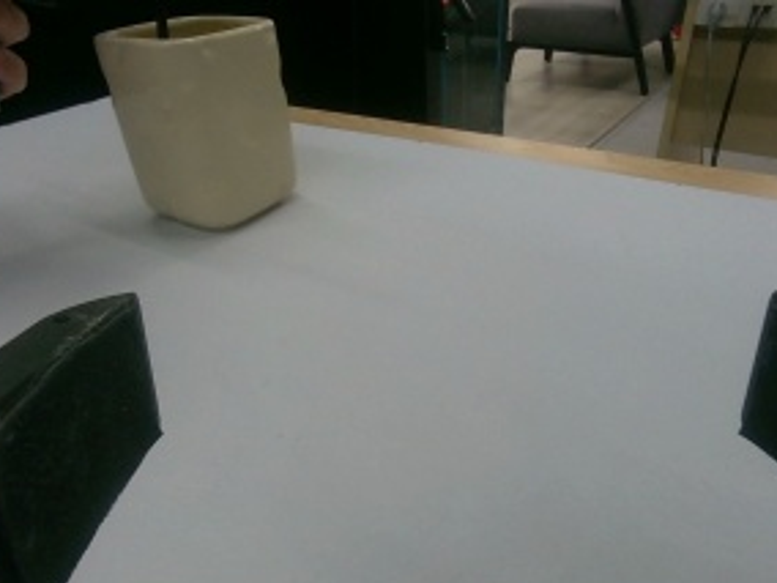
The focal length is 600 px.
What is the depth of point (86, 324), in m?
0.08
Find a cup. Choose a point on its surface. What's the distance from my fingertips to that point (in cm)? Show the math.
Where the fingertips would meet: pixel (453, 363), depth ≈ 11.2 cm
Cup: pixel (195, 83), depth ≈ 30.9 cm
Ahead = object depth - fingertip depth = 30.9 - 11.2 = 19.7 cm
Right of the fingertips ≈ -11.9 cm
Down from the fingertips ≈ -13.4 cm
Straight-line distance = √(ahead² + right² + down²) = √(19.7² + (-11.9)² + (-13.4)²) = 26.6 cm
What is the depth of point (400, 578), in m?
0.17
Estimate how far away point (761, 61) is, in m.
1.28
